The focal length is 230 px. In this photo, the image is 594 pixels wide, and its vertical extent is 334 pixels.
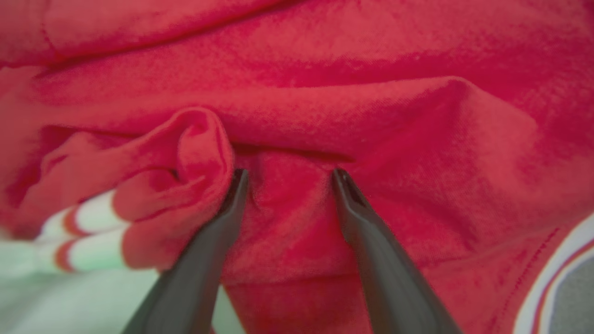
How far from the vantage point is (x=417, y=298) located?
0.05 meters

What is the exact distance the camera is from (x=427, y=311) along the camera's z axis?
0.167 feet
